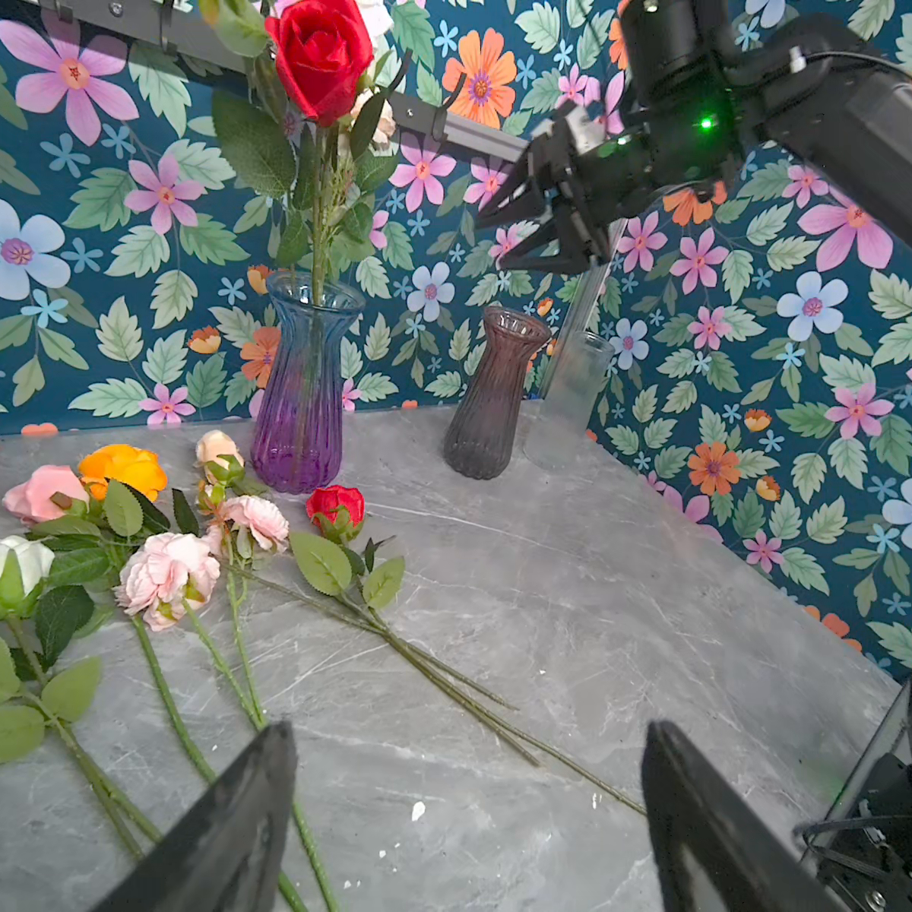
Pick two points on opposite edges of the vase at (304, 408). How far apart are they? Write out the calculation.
Physical span ~ 21.7 cm
Endpoints: (297, 493), (314, 301)
Span in pixels = sqrt((314 - 297)**2 + (493 - 301)**2) = 193 px
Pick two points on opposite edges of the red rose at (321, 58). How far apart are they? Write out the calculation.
Physical span ~ 5.8 cm
Endpoints: (280, 77), (370, 38)
Span in pixels = sqrt((370 - 280)**2 + (77 - 38)**2) = 98 px
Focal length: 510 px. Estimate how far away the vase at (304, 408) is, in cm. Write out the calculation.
Depth = focal length * physical span / span in pixels = 510 * 21.7 / 193 = 57.3 cm
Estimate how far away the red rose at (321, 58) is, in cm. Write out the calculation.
Depth = focal length * physical span / span in pixels = 510 * 5.8 / 98 = 30.2 cm
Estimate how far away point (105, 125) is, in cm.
49.6
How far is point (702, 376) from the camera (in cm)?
87.1
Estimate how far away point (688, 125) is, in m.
0.356
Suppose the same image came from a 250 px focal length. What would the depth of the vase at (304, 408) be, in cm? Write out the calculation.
Depth = focal length * physical span / span in pixels = 250 * 21.7 / 193 = 28.1 cm
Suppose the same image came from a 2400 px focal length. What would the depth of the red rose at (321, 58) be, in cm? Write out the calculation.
Depth = focal length * physical span / span in pixels = 2400 * 5.8 / 98 = 142.0 cm
